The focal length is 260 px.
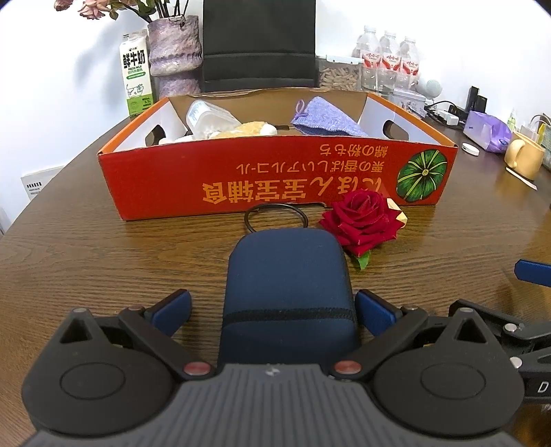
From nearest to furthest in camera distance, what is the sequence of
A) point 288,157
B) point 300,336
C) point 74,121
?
point 300,336 → point 288,157 → point 74,121

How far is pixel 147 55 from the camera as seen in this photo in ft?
1.593

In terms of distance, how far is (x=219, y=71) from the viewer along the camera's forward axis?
513 millimetres

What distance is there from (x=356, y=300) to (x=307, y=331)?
0.042 metres

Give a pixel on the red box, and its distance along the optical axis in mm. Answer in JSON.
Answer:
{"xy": [275, 179], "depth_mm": 208}

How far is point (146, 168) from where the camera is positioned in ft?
0.612

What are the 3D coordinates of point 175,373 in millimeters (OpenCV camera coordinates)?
(-26, 38, 57)

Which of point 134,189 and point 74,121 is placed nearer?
point 134,189

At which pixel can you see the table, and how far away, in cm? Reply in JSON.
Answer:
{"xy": [103, 261], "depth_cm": 18.7}

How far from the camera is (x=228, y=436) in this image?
0.036 metres

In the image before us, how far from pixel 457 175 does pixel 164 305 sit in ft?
1.327

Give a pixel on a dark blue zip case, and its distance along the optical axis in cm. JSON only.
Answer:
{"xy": [287, 289], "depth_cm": 13.5}

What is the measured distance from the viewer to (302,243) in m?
0.160

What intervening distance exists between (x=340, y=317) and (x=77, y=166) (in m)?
0.464

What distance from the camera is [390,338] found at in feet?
0.237

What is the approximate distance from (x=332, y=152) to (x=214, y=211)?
0.113 meters

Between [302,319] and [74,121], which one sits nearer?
[302,319]

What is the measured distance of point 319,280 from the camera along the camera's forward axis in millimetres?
139

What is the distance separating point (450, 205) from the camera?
25.0cm

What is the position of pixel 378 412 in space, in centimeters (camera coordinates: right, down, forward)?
(2.2, 3.9, 4.1)

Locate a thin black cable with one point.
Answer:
(275, 214)
